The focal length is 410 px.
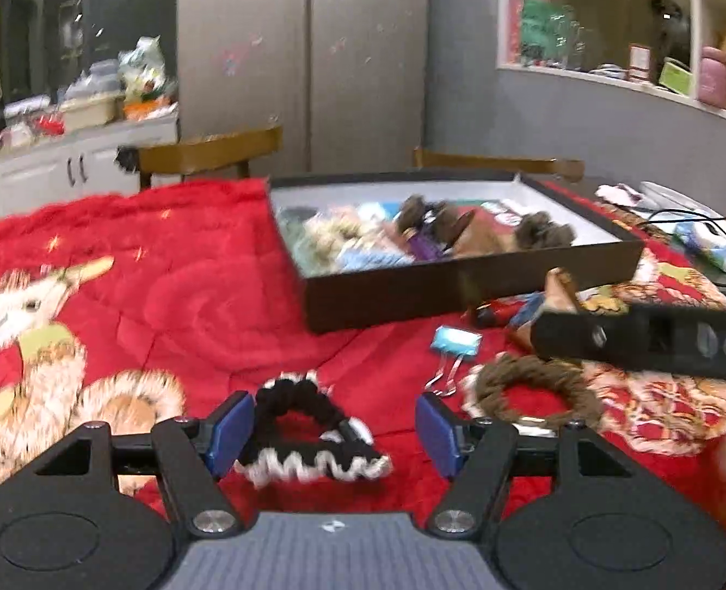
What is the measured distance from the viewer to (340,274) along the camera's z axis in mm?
233

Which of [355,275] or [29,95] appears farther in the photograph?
[29,95]

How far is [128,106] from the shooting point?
1.480m

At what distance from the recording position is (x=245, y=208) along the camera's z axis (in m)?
0.434

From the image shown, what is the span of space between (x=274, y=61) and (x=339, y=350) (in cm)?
130.1

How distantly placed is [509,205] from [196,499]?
0.481 meters

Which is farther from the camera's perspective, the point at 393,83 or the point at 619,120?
the point at 393,83

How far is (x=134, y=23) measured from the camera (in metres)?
1.479

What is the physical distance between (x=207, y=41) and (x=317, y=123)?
0.499m

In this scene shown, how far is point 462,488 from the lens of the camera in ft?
0.231

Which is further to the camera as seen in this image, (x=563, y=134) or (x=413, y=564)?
(x=563, y=134)

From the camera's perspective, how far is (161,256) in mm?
332

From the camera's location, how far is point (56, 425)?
15.9cm

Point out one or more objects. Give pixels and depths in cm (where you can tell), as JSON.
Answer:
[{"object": "red quilted blanket", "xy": [184, 290], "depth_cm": 28.3}, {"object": "blue binder clip", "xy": [453, 344], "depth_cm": 23.4}, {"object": "black-and-white scrunchie", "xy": [314, 437]}, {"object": "shallow dark box", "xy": [472, 290], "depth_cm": 27.0}, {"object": "brown scrunchie", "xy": [532, 393], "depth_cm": 20.8}]

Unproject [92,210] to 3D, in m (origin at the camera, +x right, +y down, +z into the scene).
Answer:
(-0.326, -0.105, 0.409)

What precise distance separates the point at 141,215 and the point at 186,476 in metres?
0.424

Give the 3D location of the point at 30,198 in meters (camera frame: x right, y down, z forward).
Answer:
(-1.421, -0.431, 1.287)

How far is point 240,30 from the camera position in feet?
3.606
